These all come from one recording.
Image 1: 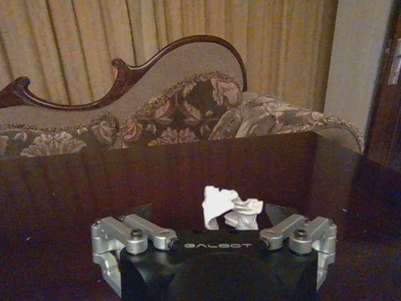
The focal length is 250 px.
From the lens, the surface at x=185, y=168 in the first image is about 14 inches away.
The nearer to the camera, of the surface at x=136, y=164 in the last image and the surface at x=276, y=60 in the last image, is the surface at x=136, y=164 in the last image.
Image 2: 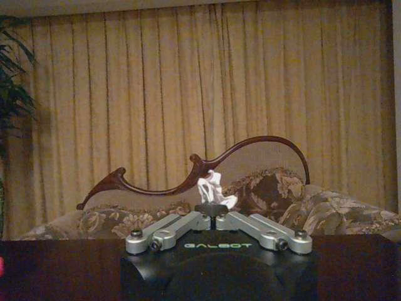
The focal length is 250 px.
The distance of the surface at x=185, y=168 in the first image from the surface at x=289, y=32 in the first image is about 85 inches.
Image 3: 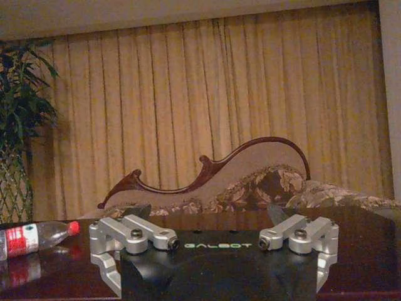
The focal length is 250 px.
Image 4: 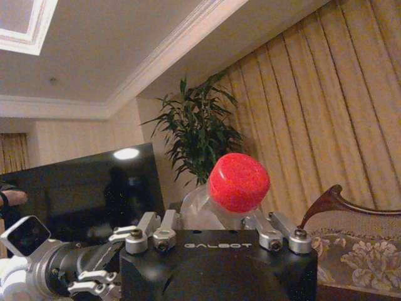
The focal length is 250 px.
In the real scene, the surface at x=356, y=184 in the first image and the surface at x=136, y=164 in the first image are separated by 12 inches, point to point.
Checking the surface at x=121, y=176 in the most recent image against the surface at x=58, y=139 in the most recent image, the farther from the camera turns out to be the surface at x=58, y=139 in the most recent image.
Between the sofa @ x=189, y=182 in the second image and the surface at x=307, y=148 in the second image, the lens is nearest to the sofa @ x=189, y=182 in the second image.
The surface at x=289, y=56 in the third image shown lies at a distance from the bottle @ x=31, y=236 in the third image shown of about 101 inches.
